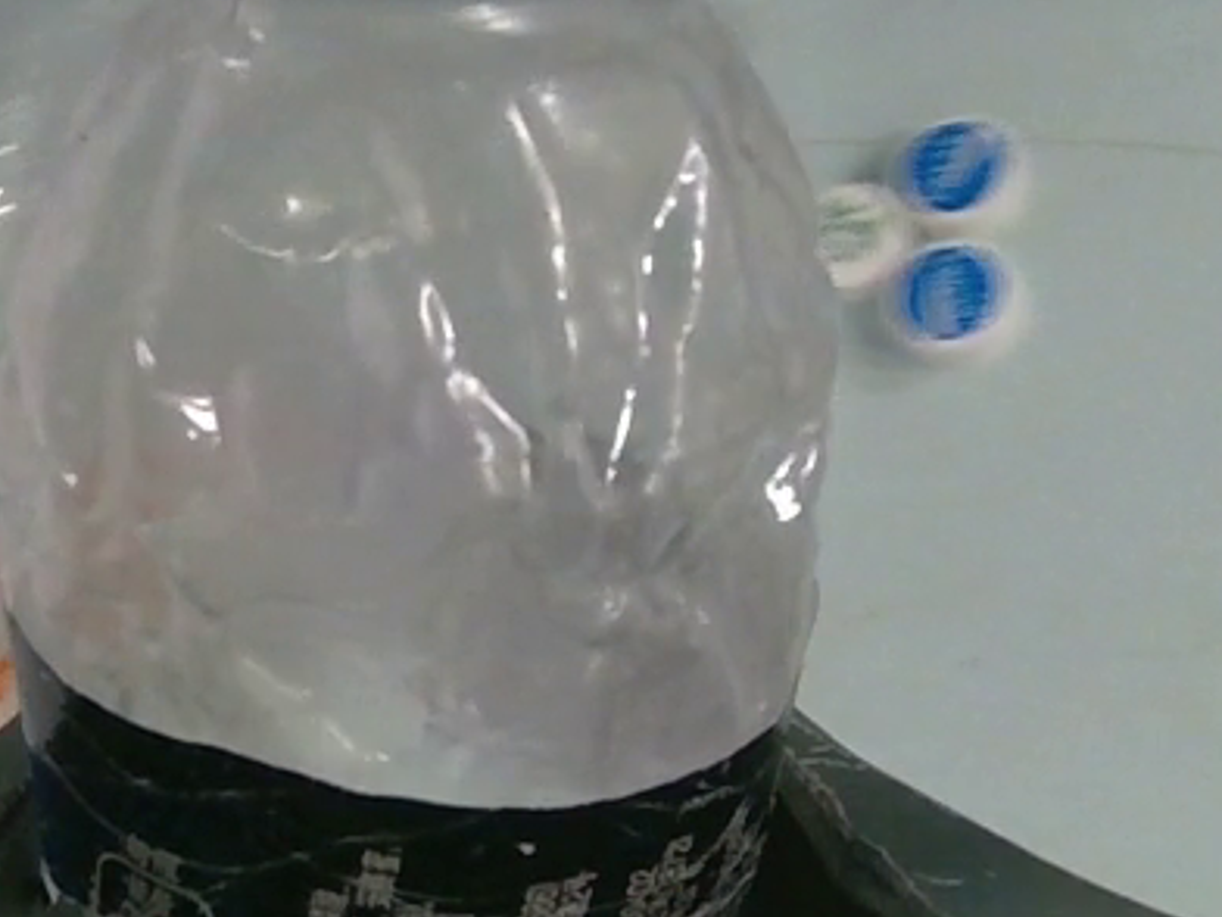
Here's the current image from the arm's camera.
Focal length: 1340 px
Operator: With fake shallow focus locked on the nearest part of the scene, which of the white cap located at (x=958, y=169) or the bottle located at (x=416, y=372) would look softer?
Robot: the white cap
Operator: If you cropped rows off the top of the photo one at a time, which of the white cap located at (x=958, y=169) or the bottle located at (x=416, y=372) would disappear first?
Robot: the white cap
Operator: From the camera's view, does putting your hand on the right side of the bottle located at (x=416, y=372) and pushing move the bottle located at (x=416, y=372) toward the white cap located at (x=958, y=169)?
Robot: no
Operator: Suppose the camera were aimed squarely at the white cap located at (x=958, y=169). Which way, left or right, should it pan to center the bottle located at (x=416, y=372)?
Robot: left
